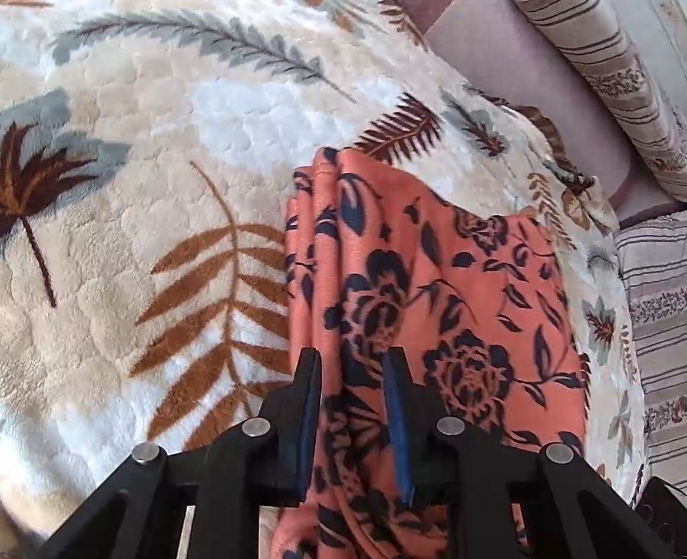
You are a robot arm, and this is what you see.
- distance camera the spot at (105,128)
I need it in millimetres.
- Depth: 148 millimetres.
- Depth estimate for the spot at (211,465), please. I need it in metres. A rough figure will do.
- Looks like 0.07 metres.
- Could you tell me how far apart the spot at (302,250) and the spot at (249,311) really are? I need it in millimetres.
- I get 39 millimetres.
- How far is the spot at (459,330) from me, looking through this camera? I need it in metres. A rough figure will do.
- Somewhere near 0.19 metres.
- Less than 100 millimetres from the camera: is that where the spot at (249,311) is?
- no
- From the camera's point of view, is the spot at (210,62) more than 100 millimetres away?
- yes
